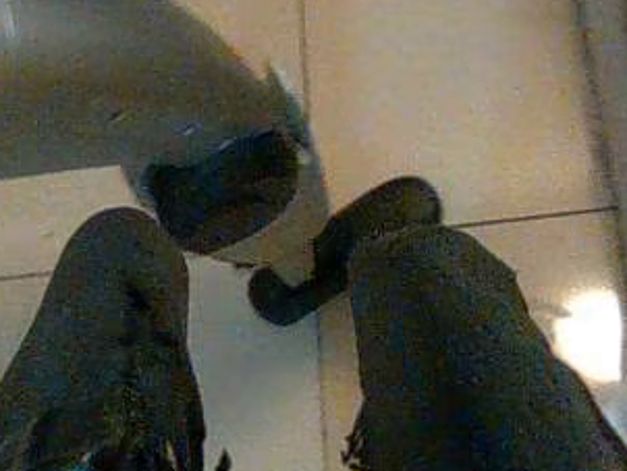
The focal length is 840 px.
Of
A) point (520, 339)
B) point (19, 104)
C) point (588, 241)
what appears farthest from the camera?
point (588, 241)

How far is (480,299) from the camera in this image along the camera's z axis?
81 millimetres

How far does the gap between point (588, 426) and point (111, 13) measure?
0.297 m

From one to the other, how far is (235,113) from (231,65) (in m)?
0.024

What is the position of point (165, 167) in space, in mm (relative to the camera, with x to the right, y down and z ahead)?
(-77, -36, 432)

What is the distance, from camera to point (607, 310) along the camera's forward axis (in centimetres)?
69.3

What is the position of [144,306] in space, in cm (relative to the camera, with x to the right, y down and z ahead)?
(-1.6, 0.7, 7.7)

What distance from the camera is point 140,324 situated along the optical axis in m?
0.074

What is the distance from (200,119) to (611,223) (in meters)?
0.422

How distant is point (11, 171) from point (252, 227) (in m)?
0.172

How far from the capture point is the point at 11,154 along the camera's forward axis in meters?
0.311

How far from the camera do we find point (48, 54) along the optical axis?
0.294 metres

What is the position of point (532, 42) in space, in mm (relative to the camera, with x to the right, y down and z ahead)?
(189, -169, 749)

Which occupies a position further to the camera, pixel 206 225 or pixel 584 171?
pixel 584 171

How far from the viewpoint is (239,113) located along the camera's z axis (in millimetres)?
426

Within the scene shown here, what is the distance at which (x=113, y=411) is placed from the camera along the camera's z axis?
0.064 meters

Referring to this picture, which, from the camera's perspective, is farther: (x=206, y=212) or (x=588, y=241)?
(x=588, y=241)

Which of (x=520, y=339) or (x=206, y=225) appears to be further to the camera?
(x=206, y=225)

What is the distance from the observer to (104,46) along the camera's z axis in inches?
12.61

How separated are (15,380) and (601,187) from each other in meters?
0.692

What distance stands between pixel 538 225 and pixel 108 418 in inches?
26.83

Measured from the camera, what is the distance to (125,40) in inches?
13.09

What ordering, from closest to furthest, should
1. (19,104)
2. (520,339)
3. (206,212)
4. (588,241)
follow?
(520,339), (19,104), (206,212), (588,241)
